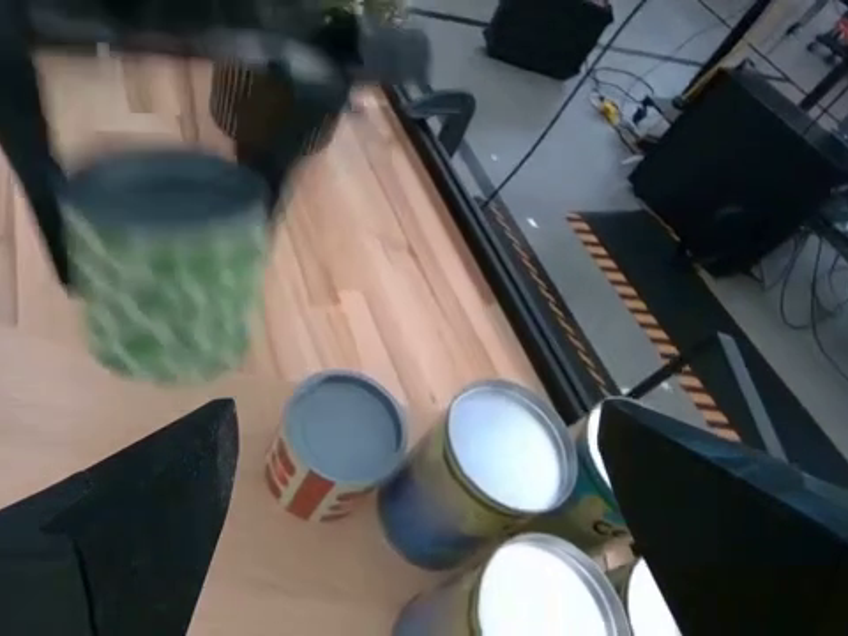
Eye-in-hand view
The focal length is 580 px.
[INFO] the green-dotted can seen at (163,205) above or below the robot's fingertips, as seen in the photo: above
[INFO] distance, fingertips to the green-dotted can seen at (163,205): 0.12 meters
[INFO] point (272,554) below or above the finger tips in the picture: below
